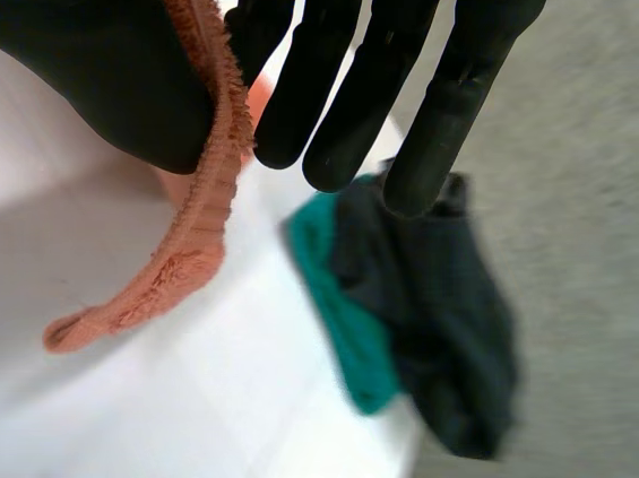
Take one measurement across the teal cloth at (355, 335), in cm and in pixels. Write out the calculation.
True size ≈ 16.9 cm
Opposite edges: (306, 205), (383, 406)
Size in the image = √((383 - 306)² + (406 - 205)²) = 215 px
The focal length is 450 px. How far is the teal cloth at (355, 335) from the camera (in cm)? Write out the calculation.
Distance = focal length · true size / size in the image = 450 · 16.9 / 215 = 35.4 cm
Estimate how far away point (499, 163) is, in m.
0.648
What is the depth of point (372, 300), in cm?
32.7
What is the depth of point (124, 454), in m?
0.226
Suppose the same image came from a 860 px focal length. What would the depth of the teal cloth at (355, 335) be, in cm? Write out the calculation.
Distance = focal length · true size / size in the image = 860 · 16.9 / 215 = 67.6 cm
